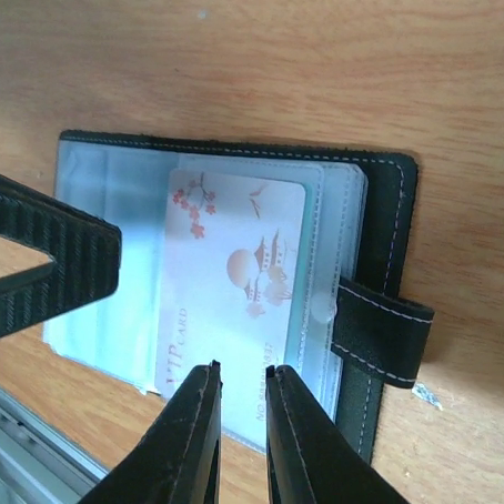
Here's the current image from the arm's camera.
Input: In normalised coordinates running from -1 at the left edge to +1 at the right edge, is the card holder seen at (x=380, y=332)'s horizontal coordinate positive or negative?
Output: Positive.
Input: If the card holder seen at (x=380, y=332) were pushed to the right in the image, would it end up nearer the photo's centre?
Output: No.
